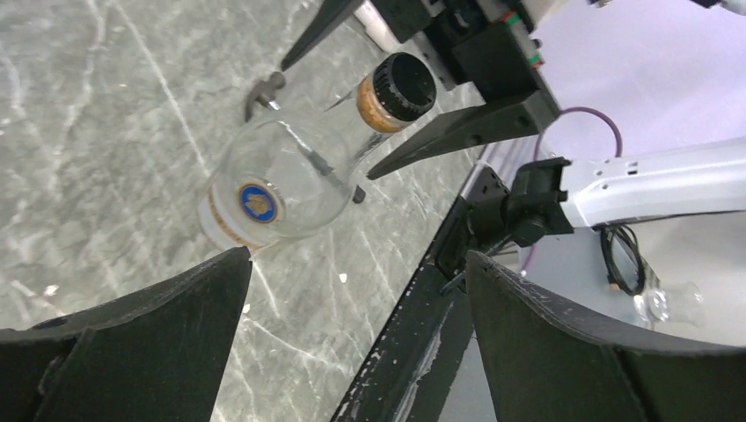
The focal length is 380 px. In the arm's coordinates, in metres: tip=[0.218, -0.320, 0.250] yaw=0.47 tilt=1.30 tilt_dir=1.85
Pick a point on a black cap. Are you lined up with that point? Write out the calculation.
Black cap: pixel (405, 88)
Going straight down, the gripper lands at: (218, 308)
Gap right in the image ~ 0.006 m
Gap up in the image ~ 0.067 m
Image right, in the arm's axes = (cos(yaw), sin(yaw)) = (cos(0.47), sin(0.47)) = (0.892, 0.453)
Image up, in the arm's axes = (-sin(yaw), cos(yaw)) = (-0.453, 0.892)
Move = gap right * image right + gap up * image up = 0.006 * (0.892, 0.453) + 0.067 * (-0.453, 0.892) = (-0.025, 0.062) m
New position = tip + move = (0.218, -0.320) + (-0.025, 0.062) = (0.193, -0.258) m
Length of the move = sqrt((-0.025)**2 + 0.062**2) = 0.067 m
Lined up (within 0.02 m)? 0.067 >= 0.02, so no
